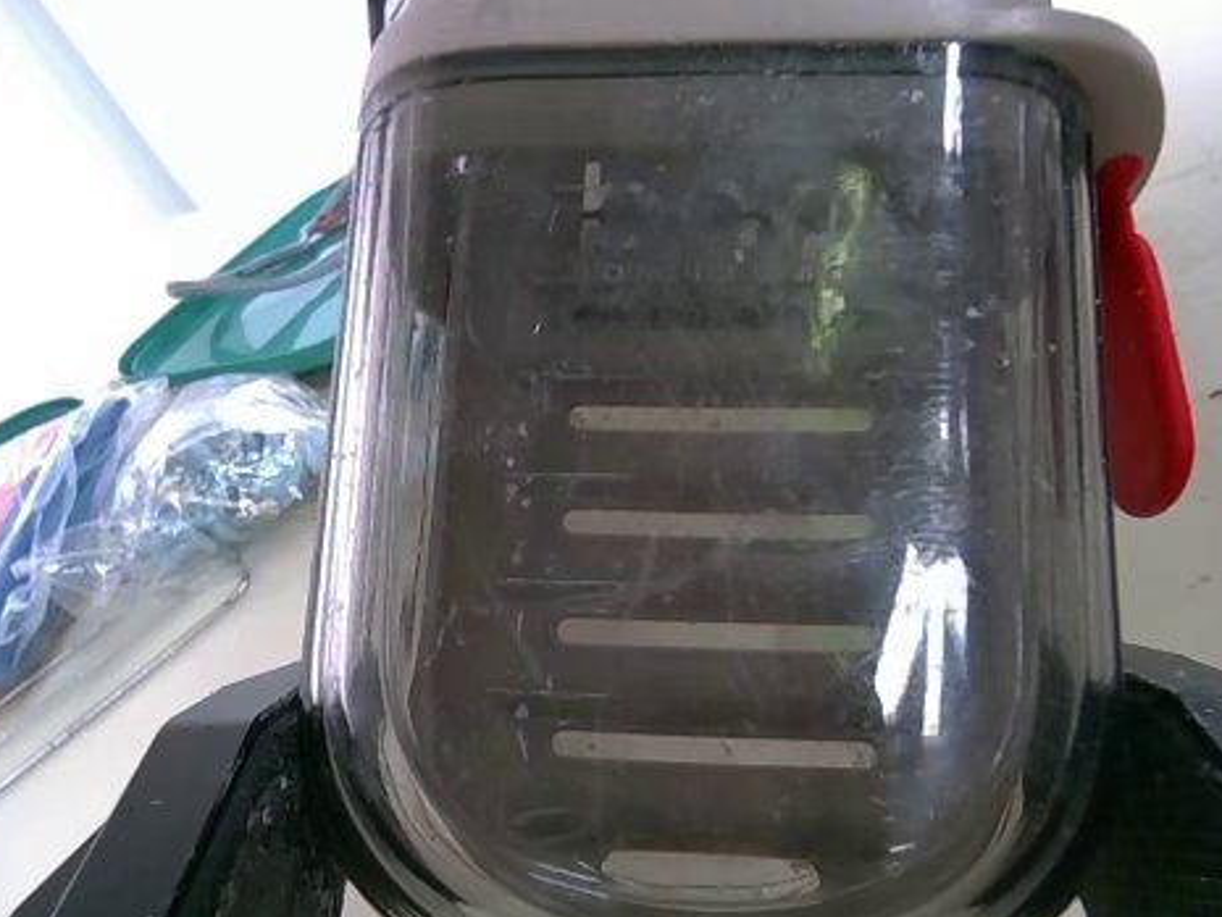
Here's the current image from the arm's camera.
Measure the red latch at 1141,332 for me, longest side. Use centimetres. around 3.0cm
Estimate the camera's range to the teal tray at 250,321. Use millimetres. Looks like 538mm.
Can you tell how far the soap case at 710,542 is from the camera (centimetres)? It's 7.9cm away.
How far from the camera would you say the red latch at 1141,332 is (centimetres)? About 8.2cm from the camera.
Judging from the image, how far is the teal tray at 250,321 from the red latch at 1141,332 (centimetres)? Somewhere around 52.0cm.
